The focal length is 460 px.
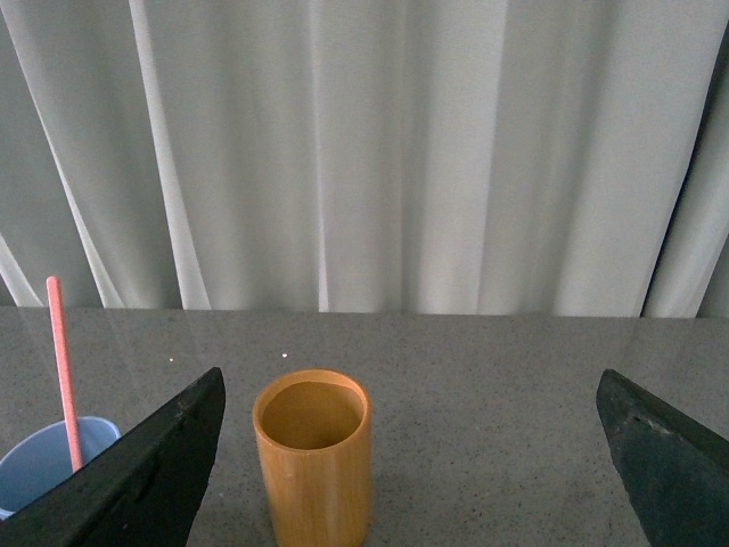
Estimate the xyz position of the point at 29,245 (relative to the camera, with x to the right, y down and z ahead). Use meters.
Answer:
(-0.466, -0.047, 0.623)

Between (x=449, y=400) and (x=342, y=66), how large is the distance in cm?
37.4

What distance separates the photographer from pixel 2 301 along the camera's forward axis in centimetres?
68.5

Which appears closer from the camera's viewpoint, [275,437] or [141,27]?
[275,437]

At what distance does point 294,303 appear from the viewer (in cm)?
68.9

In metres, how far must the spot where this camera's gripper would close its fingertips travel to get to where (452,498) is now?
0.343

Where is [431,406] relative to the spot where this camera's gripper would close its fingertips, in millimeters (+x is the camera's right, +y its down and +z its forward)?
(63, 113, 385)

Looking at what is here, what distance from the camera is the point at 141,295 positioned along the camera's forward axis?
0.658m

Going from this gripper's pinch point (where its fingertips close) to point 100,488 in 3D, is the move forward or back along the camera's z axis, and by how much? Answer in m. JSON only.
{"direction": "back", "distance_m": 0.035}

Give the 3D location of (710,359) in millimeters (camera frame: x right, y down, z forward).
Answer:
(421, 98, 549)

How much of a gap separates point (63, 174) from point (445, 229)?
1.550ft

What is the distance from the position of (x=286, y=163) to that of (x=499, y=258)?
0.301 metres

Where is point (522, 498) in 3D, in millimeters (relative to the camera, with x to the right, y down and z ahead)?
(136, 190, 391)

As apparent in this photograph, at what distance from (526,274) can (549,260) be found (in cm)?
3.6

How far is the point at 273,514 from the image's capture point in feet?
1.087

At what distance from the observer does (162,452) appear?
2.93 inches

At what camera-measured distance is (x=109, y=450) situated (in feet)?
0.240

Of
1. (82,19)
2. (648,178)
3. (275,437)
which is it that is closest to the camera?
(275,437)

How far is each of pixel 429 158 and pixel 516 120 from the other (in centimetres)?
10.5

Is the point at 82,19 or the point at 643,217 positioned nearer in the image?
the point at 82,19

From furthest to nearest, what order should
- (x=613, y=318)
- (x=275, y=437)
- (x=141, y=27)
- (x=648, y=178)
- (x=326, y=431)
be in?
(x=613, y=318)
(x=648, y=178)
(x=141, y=27)
(x=326, y=431)
(x=275, y=437)

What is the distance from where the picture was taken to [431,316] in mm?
634

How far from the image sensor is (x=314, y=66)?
472 mm

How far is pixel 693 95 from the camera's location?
0.483 m

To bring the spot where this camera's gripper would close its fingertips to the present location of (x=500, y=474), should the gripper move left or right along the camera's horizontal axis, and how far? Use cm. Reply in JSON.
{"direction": "right", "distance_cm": 11.5}

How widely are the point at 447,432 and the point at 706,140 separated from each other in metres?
0.452

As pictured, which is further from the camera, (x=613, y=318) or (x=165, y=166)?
(x=613, y=318)
